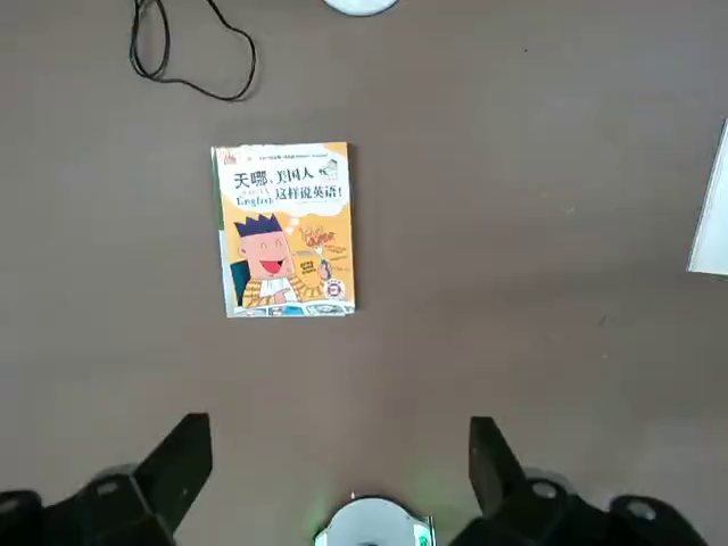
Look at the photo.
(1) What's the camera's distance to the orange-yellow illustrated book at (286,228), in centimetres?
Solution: 59.4 cm
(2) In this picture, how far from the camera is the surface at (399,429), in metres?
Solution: 0.687 m
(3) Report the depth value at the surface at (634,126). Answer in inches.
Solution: 23.3 in
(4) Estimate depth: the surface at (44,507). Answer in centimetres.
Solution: 9.9 cm
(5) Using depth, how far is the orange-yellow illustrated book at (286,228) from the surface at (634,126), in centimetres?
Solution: 48.9 cm
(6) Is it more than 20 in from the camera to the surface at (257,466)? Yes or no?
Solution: Yes
